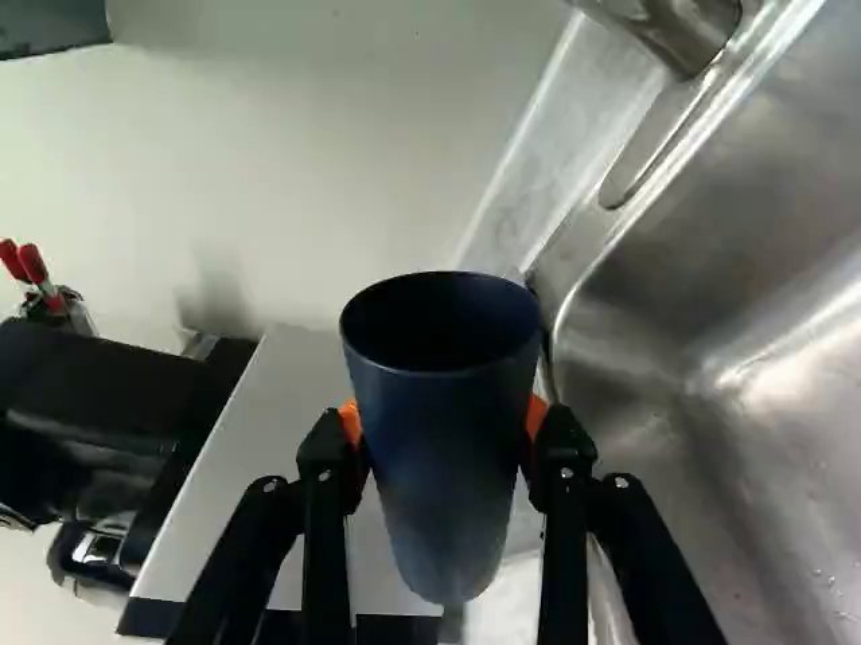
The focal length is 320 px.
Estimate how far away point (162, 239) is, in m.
0.48
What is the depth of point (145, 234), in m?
0.47
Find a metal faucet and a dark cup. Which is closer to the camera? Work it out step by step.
Metal faucet: at (686, 32), depth: about 21.2 cm
Dark cup: at (440, 346), depth: about 18.3 cm
Comparison: 18.3 < 21.2
Closer: dark cup
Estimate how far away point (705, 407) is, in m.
0.34
